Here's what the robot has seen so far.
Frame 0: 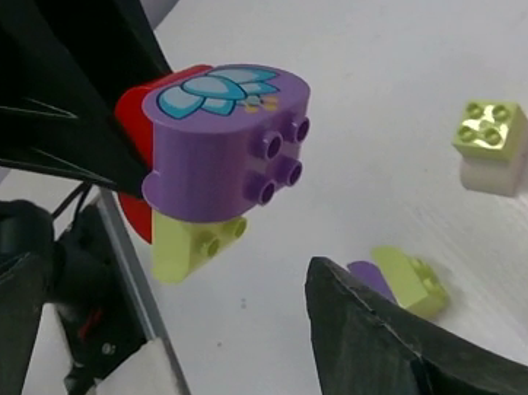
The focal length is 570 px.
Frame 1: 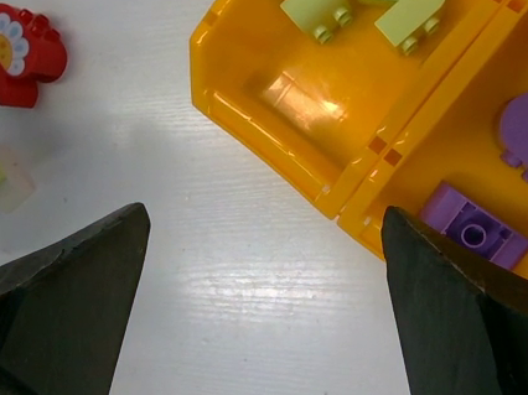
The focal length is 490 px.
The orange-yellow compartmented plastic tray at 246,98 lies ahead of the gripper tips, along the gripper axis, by 15.1 centimeters.
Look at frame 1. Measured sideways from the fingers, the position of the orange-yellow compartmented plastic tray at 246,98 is 1.8 centimeters to the left.
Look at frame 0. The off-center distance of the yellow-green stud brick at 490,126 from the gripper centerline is 18.5 centimeters to the right.
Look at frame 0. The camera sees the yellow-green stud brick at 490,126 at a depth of 34.6 centimeters.
